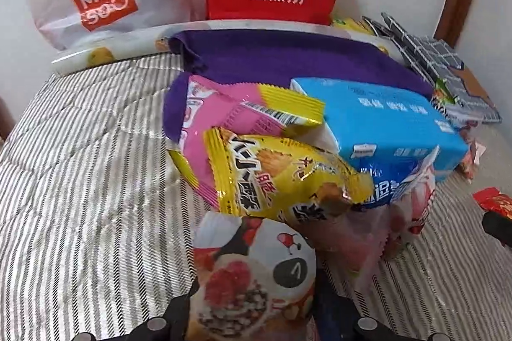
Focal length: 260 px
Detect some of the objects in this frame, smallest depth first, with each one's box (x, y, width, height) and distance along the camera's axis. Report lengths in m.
- yellow snack bag: [204, 127, 170, 99]; 0.103 m
- pink snack bag: [169, 75, 155, 134]; 0.140 m
- blue tissue pack: [291, 78, 178, 124]; 0.153 m
- purple cloth: [163, 30, 270, 112]; 0.323 m

